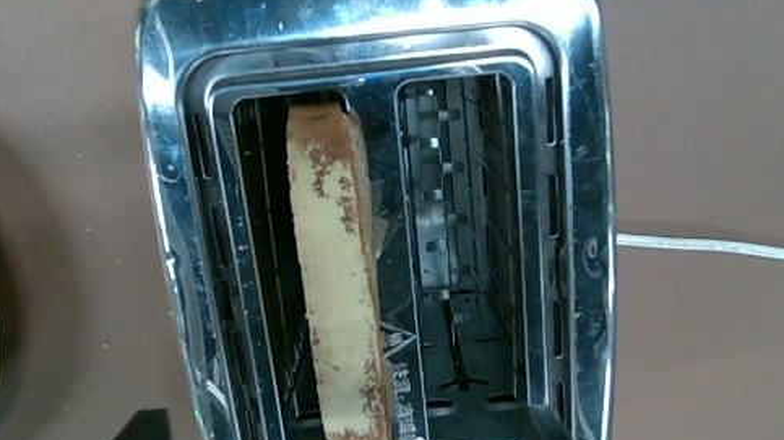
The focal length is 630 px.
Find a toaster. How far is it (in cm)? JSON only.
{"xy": [434, 12], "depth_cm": 18.8}
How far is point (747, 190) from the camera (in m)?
0.39
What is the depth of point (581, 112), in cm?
19.9
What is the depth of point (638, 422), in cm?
42.5
